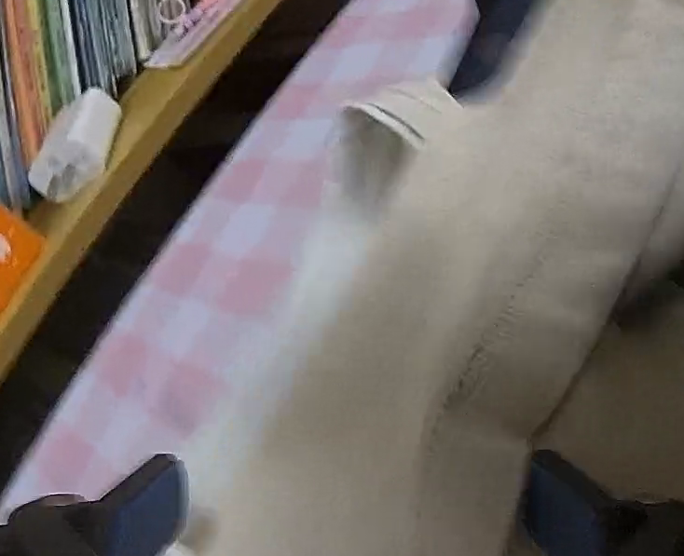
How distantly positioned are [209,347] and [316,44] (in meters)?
0.19

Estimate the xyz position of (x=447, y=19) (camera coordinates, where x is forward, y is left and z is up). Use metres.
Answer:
(0.291, -0.046, 0.115)

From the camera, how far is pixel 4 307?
12.61 inches

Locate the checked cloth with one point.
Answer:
(204, 251)

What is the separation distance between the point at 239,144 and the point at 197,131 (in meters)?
0.04

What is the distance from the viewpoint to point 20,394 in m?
0.34

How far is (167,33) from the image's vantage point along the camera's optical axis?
1.302 ft

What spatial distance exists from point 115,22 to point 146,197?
0.375 ft

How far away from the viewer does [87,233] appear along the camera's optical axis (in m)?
0.33

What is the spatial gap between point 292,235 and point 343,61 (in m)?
0.11

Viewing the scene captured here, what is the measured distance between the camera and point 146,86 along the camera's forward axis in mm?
370

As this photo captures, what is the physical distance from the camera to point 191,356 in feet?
0.87

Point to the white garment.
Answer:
[502,233]

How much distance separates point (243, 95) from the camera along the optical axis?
14.85 inches

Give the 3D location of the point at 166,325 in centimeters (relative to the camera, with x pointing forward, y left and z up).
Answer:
(28.9, 7.5, -2.0)

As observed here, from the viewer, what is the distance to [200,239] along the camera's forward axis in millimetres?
312
